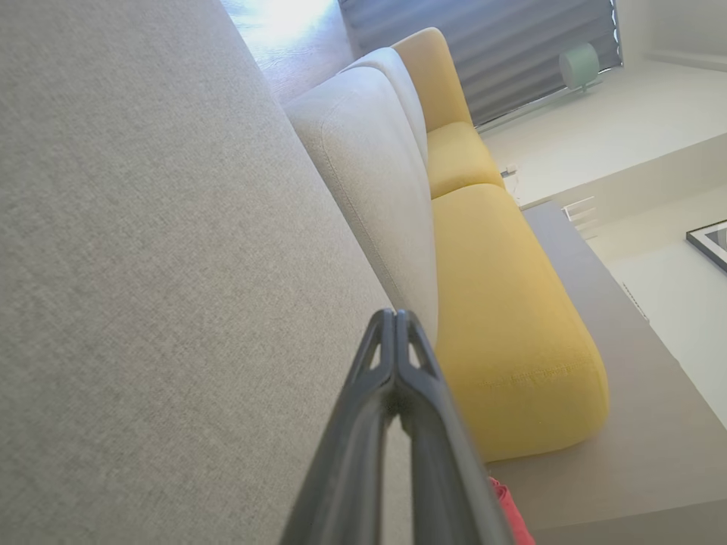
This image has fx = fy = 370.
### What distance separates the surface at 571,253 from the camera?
Around 1.468 m

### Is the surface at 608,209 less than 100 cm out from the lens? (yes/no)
No

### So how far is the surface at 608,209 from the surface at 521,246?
Around 1.106 m

